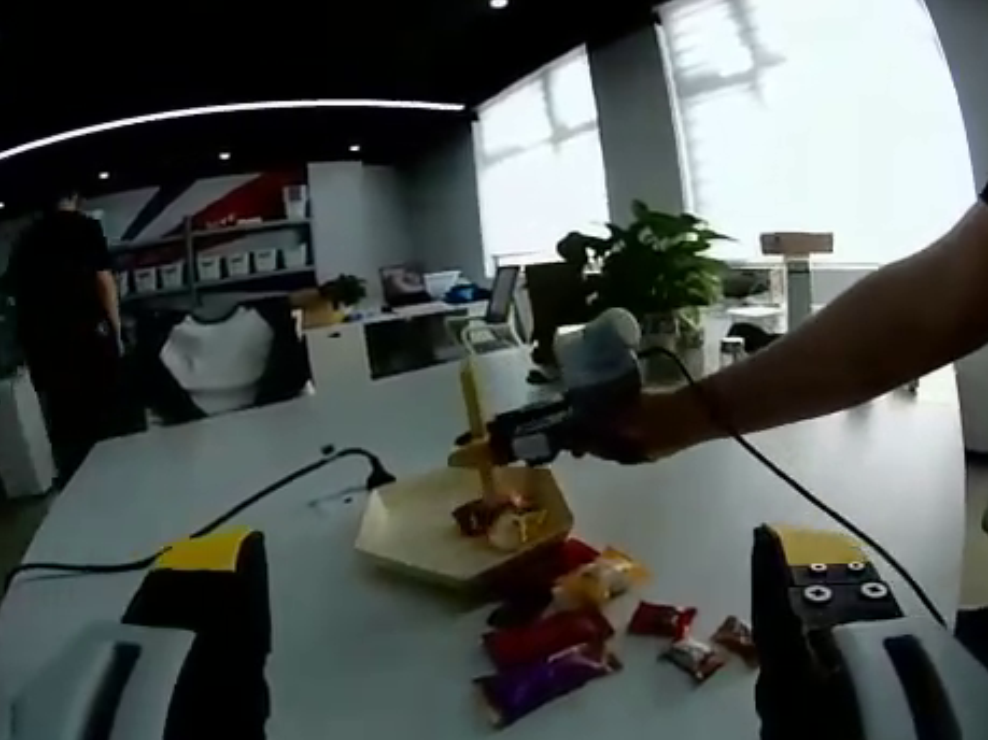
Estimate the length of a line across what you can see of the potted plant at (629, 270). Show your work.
Real size ≈ 38.3 cm
Endpoints: (558, 252), (723, 295)
Size in pixels = √((723 - 558)² + (295 - 252)²) = 171 px
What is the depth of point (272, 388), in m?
1.02
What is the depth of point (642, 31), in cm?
235.7
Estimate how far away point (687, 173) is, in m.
2.43
